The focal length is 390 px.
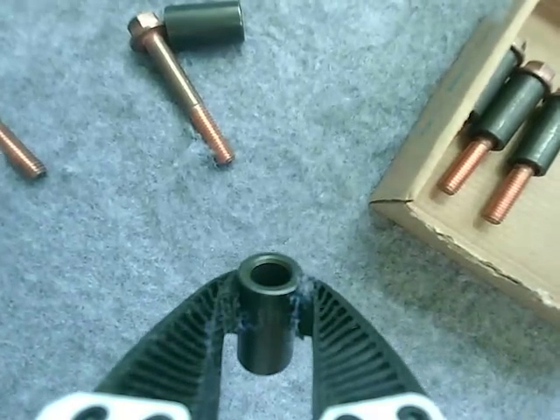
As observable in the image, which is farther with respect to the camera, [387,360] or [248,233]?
[248,233]

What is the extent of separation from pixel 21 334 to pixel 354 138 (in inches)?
7.22

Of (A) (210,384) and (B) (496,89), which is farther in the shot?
(B) (496,89)

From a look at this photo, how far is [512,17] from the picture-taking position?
154 millimetres

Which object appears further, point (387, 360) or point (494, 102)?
point (494, 102)

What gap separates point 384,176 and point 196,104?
0.317ft

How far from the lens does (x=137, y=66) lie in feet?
0.62

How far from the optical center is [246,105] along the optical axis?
0.19 m

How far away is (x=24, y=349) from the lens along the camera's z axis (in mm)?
183

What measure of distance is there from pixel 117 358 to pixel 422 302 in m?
0.15

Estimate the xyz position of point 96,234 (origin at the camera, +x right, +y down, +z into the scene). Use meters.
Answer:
(-0.091, 0.011, 0.186)

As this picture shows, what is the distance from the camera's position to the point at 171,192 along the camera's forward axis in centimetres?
18.9

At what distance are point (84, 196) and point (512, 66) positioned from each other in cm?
21.1

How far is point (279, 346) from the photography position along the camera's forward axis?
0.12m

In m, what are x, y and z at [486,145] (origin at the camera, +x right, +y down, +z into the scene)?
(0.094, -0.031, 0.191)

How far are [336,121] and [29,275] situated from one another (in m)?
0.16

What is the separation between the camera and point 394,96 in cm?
19.9

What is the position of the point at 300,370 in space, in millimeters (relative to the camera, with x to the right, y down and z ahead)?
(5, 78, 194)

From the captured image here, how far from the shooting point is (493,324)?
203 mm

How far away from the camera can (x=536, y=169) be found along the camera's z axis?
0.625ft

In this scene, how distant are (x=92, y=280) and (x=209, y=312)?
0.11 meters
